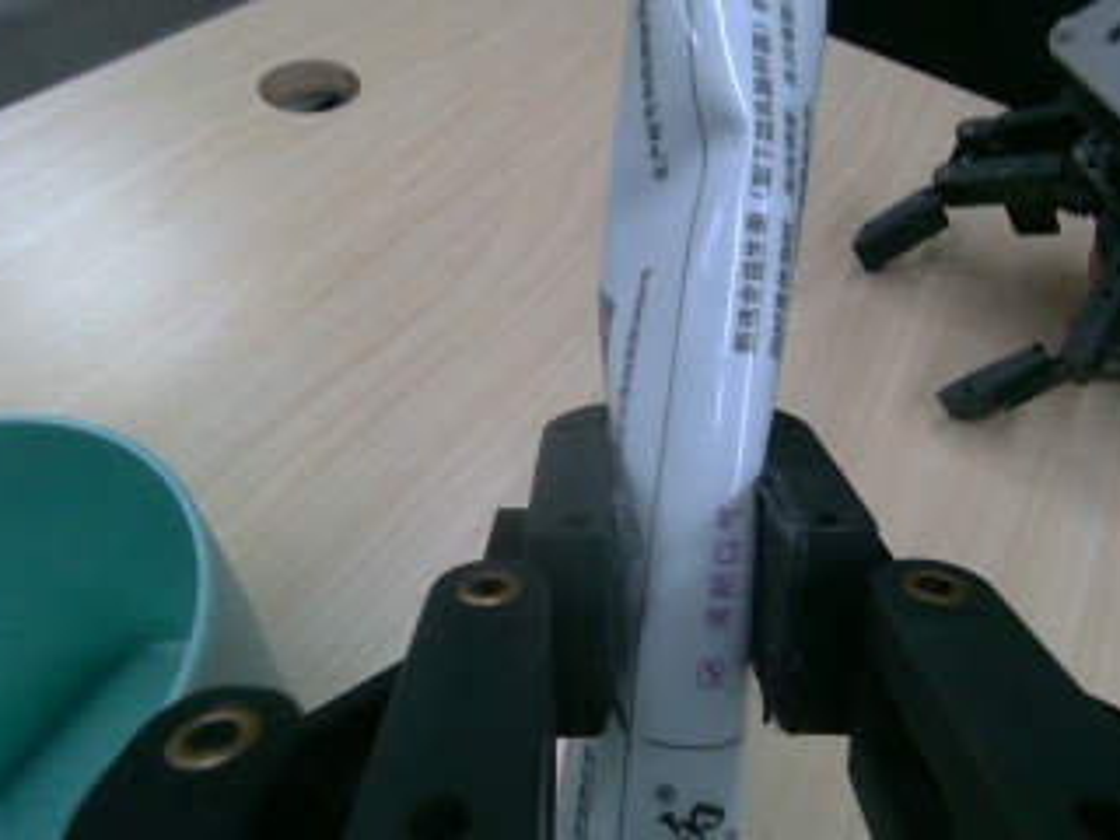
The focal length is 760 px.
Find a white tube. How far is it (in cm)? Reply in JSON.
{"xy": [719, 54], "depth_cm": 8.7}
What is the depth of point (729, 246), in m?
0.087
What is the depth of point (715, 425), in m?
0.087
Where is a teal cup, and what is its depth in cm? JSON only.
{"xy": [54, 610], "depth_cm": 17.9}
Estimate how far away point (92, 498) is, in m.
0.153
